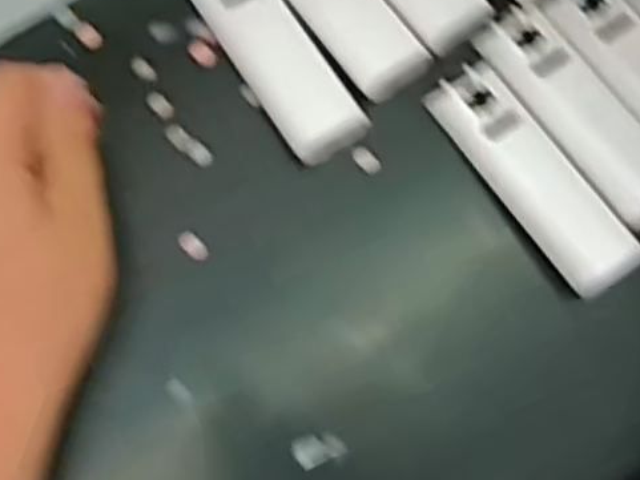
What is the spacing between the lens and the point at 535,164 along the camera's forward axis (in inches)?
15.92

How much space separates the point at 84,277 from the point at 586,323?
0.519 meters

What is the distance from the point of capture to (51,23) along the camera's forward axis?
0.413 metres

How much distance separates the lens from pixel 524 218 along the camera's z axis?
40.2 centimetres

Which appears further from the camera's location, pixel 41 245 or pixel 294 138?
pixel 294 138

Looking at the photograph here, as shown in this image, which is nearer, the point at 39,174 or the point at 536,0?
the point at 39,174

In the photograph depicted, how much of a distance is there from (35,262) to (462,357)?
51.4cm

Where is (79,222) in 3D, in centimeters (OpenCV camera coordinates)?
(-8.8, -0.6, 34.3)

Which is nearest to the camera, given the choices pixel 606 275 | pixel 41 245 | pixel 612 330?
pixel 41 245

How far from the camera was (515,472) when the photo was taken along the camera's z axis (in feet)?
2.567

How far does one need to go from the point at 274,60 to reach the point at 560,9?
12.9cm

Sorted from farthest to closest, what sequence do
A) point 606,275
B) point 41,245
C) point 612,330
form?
point 612,330
point 606,275
point 41,245

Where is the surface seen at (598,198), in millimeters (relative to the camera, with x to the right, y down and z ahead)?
(116, -17, 402)

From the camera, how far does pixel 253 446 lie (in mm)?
769

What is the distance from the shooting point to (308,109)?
40.2 centimetres

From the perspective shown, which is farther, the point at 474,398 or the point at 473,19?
the point at 474,398

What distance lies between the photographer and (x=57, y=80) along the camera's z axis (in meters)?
0.346

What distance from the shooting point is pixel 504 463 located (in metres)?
0.784

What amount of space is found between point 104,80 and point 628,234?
23.1 cm

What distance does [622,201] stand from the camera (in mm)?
401

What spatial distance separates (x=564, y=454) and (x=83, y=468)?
377mm

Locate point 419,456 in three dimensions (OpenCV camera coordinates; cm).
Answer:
(8.1, 17.6, 78.7)

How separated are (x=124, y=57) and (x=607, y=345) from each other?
0.498 m
